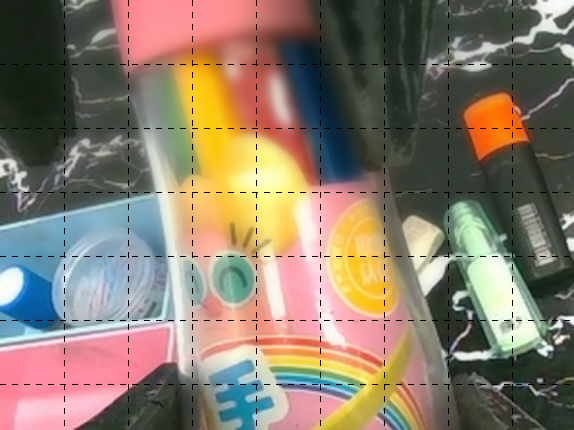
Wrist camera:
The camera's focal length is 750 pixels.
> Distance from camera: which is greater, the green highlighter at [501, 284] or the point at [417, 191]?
That would be the point at [417, 191].
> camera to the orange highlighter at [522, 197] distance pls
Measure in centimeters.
That's 36.4 cm.
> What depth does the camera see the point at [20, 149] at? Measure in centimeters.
Roughly 14.4 cm.
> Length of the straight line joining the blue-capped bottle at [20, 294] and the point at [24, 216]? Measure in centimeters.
My estimate is 14.7 cm.
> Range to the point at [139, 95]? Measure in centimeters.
Around 12.7 cm.
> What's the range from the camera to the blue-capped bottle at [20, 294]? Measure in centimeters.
That's 41.2 cm.
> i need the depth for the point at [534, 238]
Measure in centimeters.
Around 35.3 cm.
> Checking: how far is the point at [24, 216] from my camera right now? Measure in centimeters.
Somewhere near 54.7 cm.
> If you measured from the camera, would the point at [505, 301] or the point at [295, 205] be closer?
the point at [295, 205]
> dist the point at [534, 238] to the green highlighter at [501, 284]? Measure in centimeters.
approx 2.8 cm
